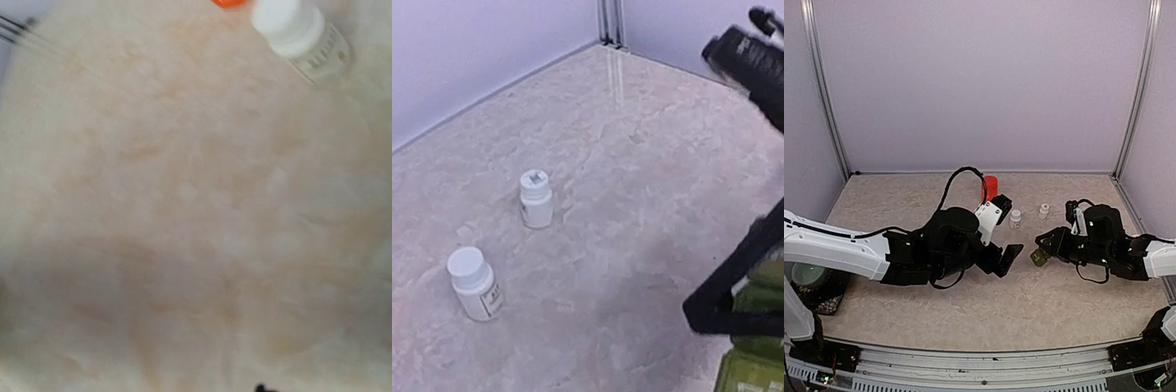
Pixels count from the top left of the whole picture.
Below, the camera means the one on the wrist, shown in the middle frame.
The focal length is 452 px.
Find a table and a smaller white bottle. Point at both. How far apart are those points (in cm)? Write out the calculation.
Table: at (611, 352), depth ≈ 32.6 cm
Smaller white bottle: at (537, 198), depth ≈ 39.6 cm
Difference across the image ≈ 13.6 cm
Depth difference = 39.6 - 32.6 = 7.0 cm
Total distance = sqrt(difference across the image^2 + depth difference^2) = sqrt(13.6^2 + 7.0^2) = 15.3 cm
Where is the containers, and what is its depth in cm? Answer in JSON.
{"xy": [766, 379], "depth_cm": 17.4}
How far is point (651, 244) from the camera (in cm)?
39.6
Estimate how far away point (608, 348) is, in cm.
33.0
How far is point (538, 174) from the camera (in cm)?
39.9
